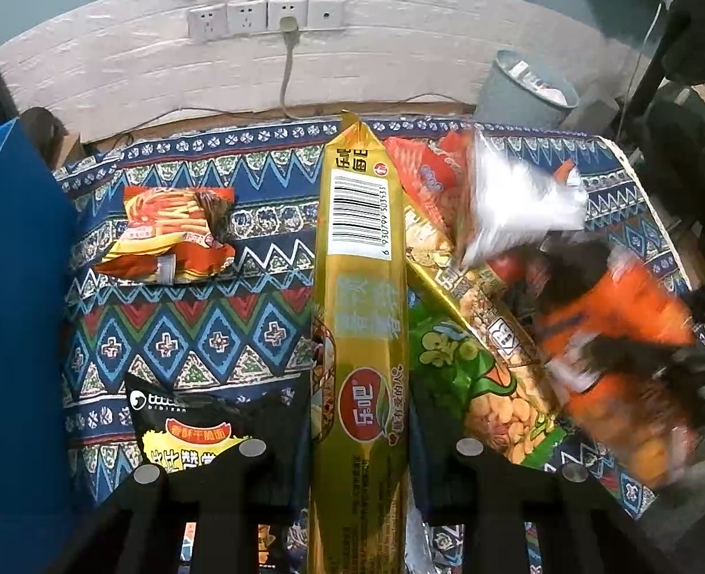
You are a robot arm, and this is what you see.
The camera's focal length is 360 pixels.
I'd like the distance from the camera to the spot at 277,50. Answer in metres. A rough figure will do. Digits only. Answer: 0.66
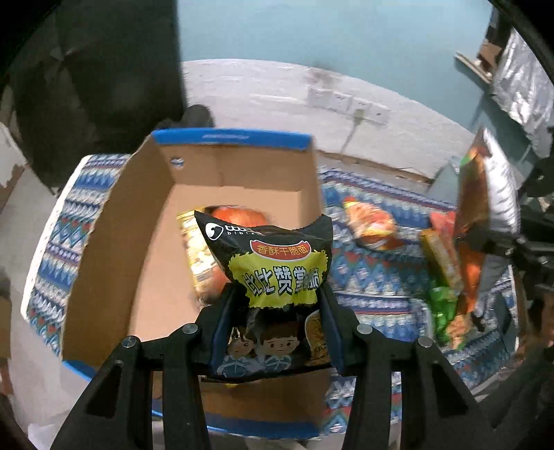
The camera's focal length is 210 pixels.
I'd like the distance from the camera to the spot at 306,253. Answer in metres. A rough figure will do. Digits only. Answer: 0.10
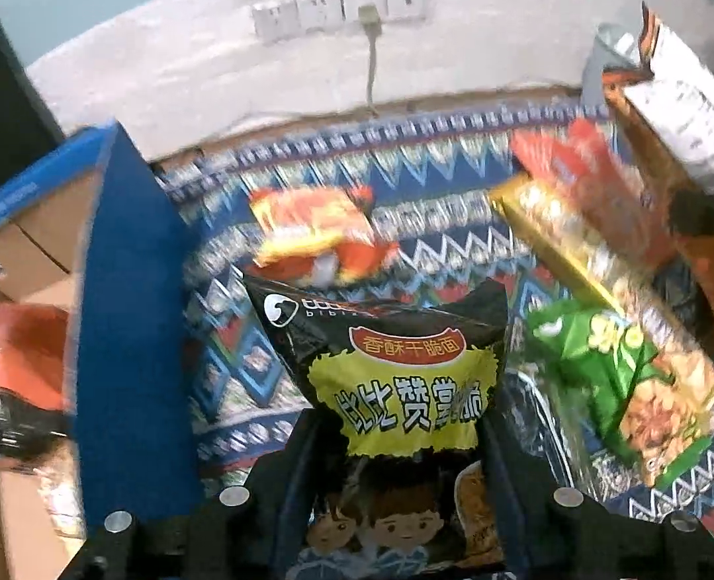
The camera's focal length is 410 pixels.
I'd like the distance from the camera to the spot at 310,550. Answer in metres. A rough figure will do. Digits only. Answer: 0.09
